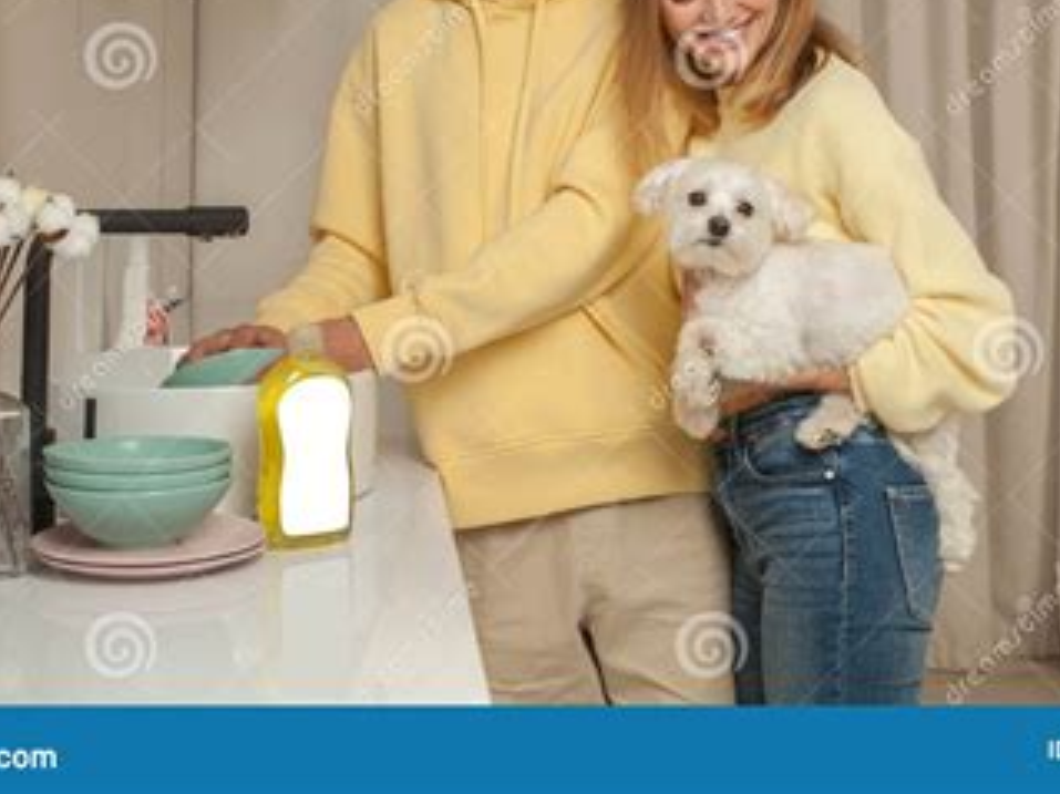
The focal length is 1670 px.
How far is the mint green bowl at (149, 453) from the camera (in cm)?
97.5
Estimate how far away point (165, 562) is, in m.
0.944
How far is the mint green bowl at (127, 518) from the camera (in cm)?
93.9
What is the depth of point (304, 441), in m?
1.052
